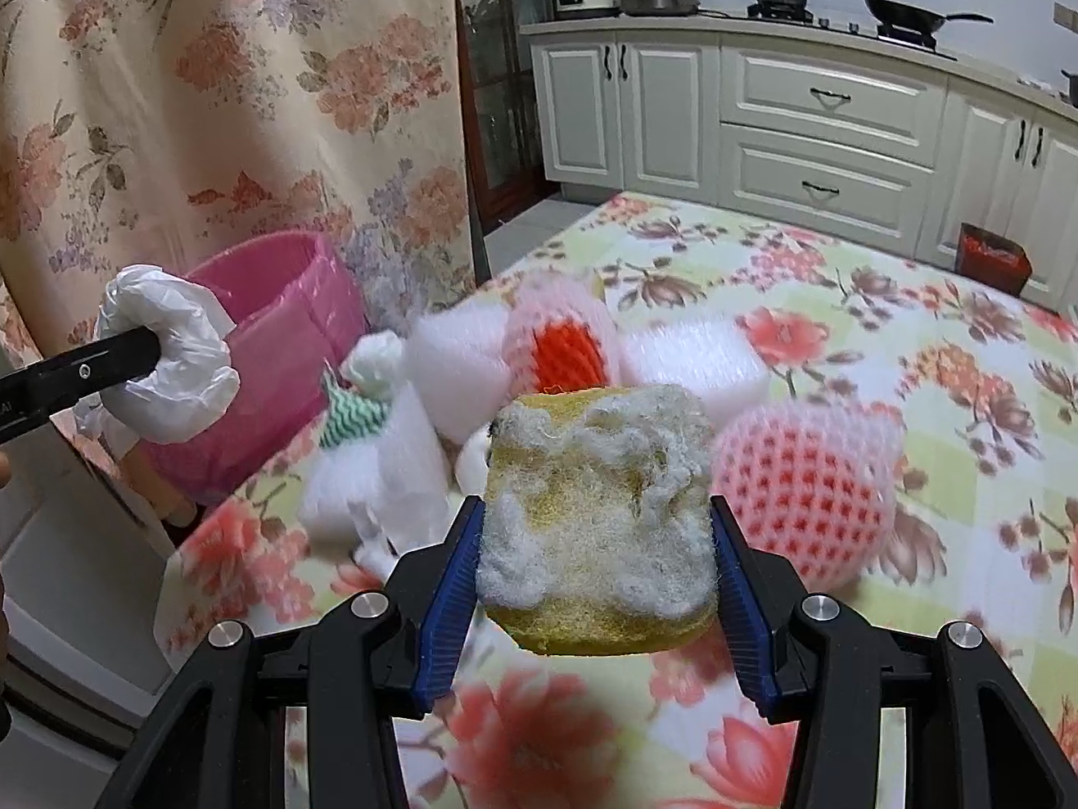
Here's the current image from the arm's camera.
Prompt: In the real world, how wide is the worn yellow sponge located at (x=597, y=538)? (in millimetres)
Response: 50 mm

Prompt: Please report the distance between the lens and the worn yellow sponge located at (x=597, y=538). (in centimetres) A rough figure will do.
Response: 11 cm

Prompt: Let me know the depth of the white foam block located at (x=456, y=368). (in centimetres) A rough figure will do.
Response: 25 cm

